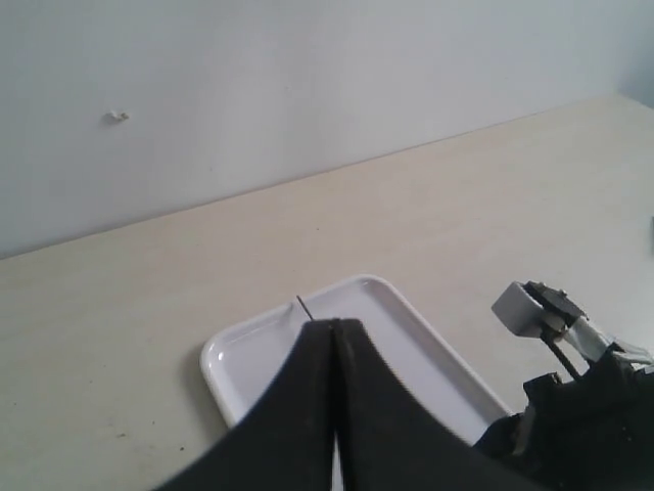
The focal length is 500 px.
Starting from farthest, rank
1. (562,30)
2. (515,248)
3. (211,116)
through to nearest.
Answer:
1. (562,30)
2. (515,248)
3. (211,116)

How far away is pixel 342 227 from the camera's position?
0.573 meters

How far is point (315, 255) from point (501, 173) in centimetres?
31.2

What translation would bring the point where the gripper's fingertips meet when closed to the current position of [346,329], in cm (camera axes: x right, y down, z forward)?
(0.3, -0.9, -1.1)

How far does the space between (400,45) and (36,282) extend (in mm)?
454

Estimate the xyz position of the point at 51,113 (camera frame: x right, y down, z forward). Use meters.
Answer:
(-0.229, -0.092, 0.426)

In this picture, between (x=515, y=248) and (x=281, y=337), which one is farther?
(x=515, y=248)

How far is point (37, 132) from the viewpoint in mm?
430

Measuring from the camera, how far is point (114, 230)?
0.536 m

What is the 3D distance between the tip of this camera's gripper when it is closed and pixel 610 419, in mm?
171

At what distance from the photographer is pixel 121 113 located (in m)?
0.459

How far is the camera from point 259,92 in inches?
20.63

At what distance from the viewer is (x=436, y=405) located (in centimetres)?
40.7

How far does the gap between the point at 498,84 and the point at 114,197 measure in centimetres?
53.0

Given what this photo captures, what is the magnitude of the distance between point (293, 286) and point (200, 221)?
5.55 inches

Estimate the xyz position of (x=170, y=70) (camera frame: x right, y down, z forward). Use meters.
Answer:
(-0.140, -0.138, 0.457)

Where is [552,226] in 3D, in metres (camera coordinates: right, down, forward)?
(0.272, 0.005, 0.607)

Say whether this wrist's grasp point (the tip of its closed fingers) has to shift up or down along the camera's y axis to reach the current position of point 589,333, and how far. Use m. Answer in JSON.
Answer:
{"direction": "down", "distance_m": 0.026}

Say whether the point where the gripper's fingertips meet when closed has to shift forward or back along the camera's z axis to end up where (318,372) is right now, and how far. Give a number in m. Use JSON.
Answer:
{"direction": "back", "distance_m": 0.030}

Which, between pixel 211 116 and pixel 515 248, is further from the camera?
pixel 515 248

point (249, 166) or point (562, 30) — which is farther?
point (562, 30)

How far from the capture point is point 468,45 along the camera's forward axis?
0.640m

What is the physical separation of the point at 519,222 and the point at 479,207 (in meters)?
0.049

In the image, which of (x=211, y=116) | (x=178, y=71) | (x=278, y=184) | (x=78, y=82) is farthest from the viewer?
(x=278, y=184)

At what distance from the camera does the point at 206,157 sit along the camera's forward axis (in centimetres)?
54.3

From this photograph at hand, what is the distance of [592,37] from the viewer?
0.765 metres

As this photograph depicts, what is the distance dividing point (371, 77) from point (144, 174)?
0.912 feet
